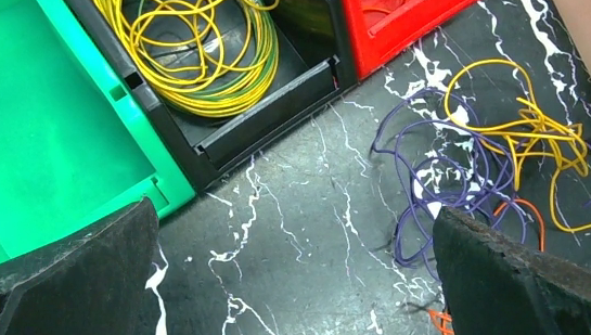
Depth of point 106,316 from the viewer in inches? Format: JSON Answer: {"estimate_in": 4.5}
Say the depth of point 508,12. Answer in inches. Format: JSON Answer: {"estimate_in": 13.8}
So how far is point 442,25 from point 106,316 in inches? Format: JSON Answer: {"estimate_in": 12.2}
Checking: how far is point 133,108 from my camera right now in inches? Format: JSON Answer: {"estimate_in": 8.8}
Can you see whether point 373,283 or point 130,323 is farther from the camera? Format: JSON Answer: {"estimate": "point 373,283"}
